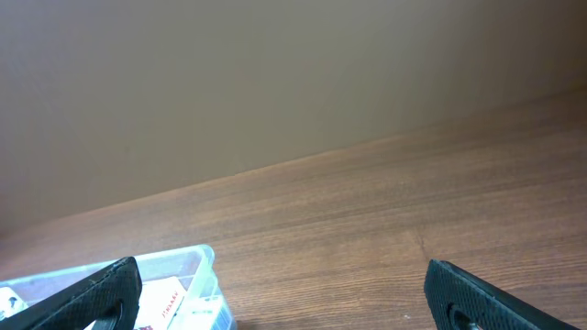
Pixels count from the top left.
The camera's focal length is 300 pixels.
For this photo, is the spot at pixel (514, 210) or the spot at pixel (465, 20) closer to the camera? Use a full sentence. The spot at pixel (514, 210) and the spot at pixel (465, 20) differ in depth, and the closer of them is the spot at pixel (514, 210).
How far is the spot at pixel (573, 197) from where the picture was taken (centimetres)? Use a full sentence. In camera coordinates, the spot at pixel (573, 197) has a depth of 33.0 centimeters.
Does the camera see the spot at pixel (229, 35) at a greater distance than the spot at pixel (553, 191)? (Y/N) Y
Guess how far the spot at pixel (70, 51) is from the lens. [centimetres] Use a full sentence. The spot at pixel (70, 51) has a depth from the camera of 55.5 centimeters.
What is the true 3D distance from the spot at pixel (257, 153) to the spot at pixel (573, 197) (centimetres)? Use a full sentence. The spot at pixel (257, 153) and the spot at pixel (573, 197) are 49.8 centimeters apart.
Estimate the distance between the camera and the spot at pixel (257, 153). [centimetres] Use a full sentence. The spot at pixel (257, 153) is at a depth of 63.6 centimeters.
